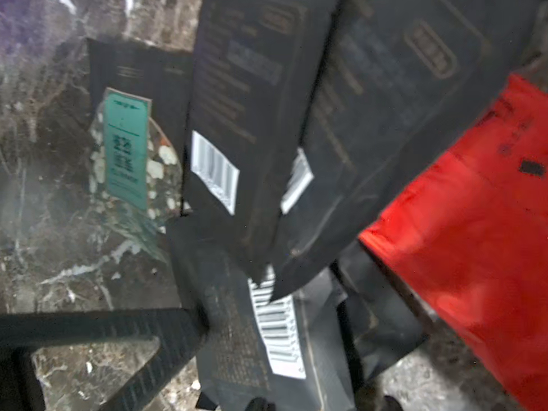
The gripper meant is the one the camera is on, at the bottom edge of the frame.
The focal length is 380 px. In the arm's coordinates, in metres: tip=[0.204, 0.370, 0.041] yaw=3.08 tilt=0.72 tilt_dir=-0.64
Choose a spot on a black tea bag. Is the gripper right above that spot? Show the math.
Black tea bag: pixel (281, 344)
Going straight down, the gripper lands at: (367, 366)
Error right in the picture: about -0.028 m
Error up in the picture: about 0.001 m
Picture right, in the arm's axes = (cos(yaw), sin(yaw)) = (cos(3.08), sin(3.08)) = (-0.998, 0.062)
Picture up, in the arm's axes = (-sin(yaw), cos(yaw)) = (-0.062, -0.998)
Move = error right * picture right + error up * picture up = -0.028 * (-0.998, 0.062) + 0.001 * (-0.062, -0.998) = (0.028, -0.003) m
Goal = tip + move = (0.204, 0.370) + (0.028, -0.003) = (0.232, 0.367) m
Length of the move = sqrt(0.028^2 + (-0.003)^2) = 0.028 m
Lined up (within 0.02 m)? 0.028 >= 0.02, so no
